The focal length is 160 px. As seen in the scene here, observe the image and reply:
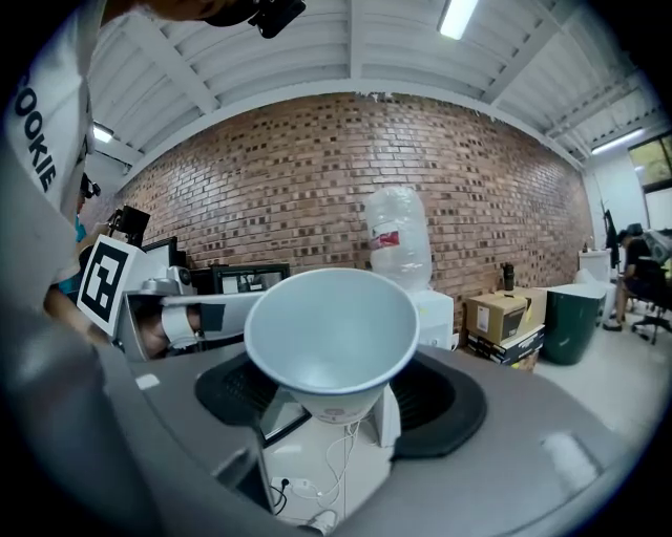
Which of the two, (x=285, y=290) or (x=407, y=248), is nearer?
(x=285, y=290)

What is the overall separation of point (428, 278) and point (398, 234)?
228 millimetres

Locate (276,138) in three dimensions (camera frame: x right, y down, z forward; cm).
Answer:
(-44.2, -93.4, 95.7)

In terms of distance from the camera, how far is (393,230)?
1.876 feet

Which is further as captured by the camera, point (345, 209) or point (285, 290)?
point (345, 209)

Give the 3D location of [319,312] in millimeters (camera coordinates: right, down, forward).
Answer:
(-10, 28, 91)

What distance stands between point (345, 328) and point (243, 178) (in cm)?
128.6

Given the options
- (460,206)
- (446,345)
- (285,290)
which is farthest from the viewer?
(460,206)

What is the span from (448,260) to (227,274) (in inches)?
49.39

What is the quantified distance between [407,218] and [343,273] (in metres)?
0.568

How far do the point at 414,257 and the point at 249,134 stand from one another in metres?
1.470

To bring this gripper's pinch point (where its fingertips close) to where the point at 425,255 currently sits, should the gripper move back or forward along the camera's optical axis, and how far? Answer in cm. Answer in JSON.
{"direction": "forward", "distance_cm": 46.1}

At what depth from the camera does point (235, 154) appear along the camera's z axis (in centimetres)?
96.8

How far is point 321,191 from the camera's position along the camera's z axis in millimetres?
950

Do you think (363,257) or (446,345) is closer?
(446,345)

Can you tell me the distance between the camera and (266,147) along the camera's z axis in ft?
3.148

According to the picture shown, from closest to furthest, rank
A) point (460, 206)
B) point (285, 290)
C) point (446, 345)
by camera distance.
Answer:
point (285, 290) → point (446, 345) → point (460, 206)

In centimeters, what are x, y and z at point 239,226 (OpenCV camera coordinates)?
(-65.4, -26.2, 96.8)

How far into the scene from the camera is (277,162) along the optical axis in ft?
3.142

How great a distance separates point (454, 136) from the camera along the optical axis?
91.8cm

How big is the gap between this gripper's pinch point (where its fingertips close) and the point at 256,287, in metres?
0.712

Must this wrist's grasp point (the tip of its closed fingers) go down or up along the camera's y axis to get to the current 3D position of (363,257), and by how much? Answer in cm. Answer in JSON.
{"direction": "up", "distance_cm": 9.6}

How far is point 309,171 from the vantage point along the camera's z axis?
0.952m

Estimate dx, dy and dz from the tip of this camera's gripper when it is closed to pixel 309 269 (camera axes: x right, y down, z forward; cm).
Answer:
(-15.7, -2.6, 84.7)

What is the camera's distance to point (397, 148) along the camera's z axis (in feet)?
3.070

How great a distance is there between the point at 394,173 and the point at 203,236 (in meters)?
1.440

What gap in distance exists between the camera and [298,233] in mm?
955
